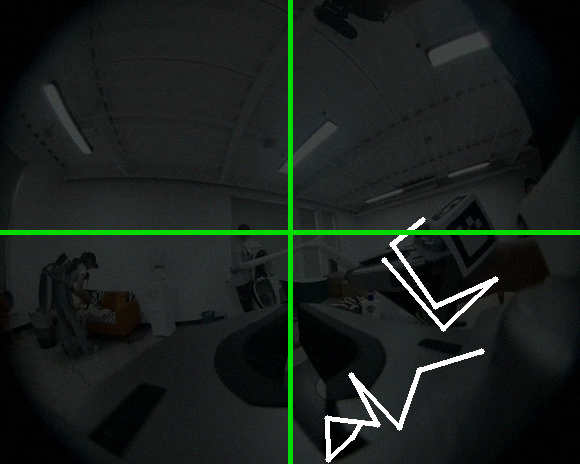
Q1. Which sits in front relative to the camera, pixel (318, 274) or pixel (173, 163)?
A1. pixel (173, 163)

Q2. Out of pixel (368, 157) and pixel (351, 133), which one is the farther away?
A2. pixel (368, 157)

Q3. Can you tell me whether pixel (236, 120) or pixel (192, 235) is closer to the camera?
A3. pixel (236, 120)

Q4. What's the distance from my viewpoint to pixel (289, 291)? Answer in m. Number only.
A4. 2.68

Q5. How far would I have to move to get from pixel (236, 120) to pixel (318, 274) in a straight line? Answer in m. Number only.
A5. 3.79

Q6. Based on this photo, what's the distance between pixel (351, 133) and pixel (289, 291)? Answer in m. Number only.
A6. 3.03

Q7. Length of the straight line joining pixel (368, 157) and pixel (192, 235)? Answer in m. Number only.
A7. 3.58

